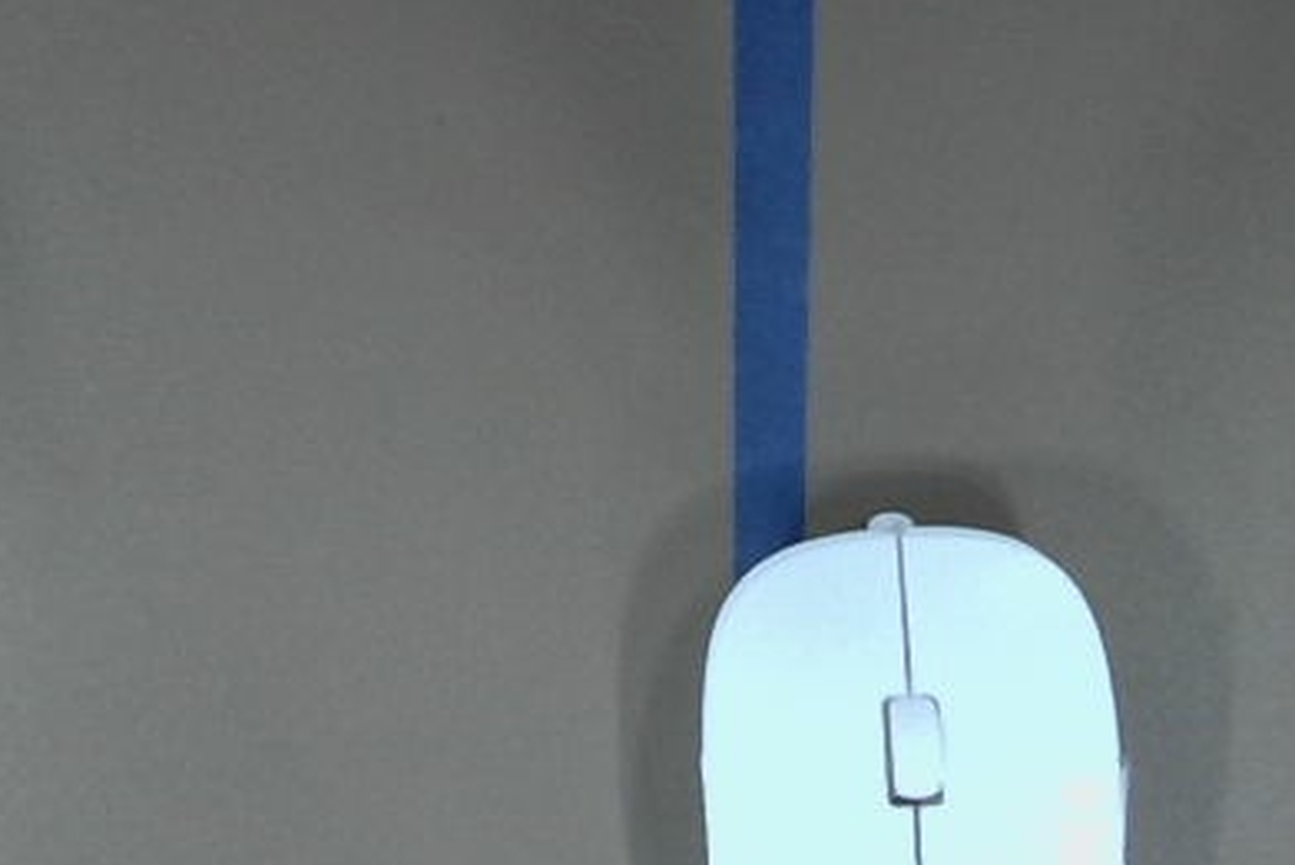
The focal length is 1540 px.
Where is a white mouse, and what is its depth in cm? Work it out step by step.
Pixel: (909, 730)
Endpoints: (710, 836), (1121, 836)
Size in the image = 1121 - 710 = 411 px
Actual size ≈ 5.5 cm
Distance from the camera = focal length · actual size / size in the image = 1540 · 5.5 / 411 = 20.6 cm
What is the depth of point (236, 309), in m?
0.20
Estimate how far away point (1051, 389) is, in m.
0.21
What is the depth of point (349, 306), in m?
0.20
